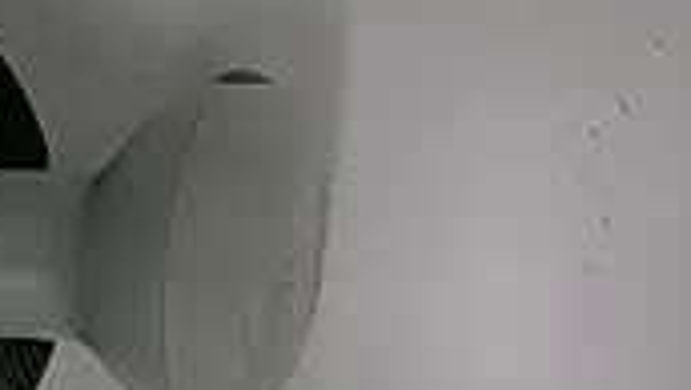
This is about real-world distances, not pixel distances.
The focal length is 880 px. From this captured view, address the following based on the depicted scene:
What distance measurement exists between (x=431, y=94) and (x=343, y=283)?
59mm

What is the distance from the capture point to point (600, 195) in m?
0.28

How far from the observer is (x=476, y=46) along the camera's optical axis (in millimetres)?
248

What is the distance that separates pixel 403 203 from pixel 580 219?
0.06m

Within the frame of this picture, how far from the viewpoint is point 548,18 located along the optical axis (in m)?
0.26

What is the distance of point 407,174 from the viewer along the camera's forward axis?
24.9 centimetres

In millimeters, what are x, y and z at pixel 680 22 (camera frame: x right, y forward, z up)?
(103, 274, 53)

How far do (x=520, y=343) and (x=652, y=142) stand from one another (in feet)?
0.25

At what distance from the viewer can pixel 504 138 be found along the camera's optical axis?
259 millimetres

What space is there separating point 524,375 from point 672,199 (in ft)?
0.25

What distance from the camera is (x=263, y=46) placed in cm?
22.2

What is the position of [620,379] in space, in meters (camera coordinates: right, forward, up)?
(0.096, 0.304, -0.065)

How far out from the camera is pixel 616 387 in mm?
304

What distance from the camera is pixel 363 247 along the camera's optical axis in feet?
0.82

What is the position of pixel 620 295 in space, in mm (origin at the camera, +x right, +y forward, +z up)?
(92, 294, -34)

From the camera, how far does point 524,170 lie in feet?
0.87
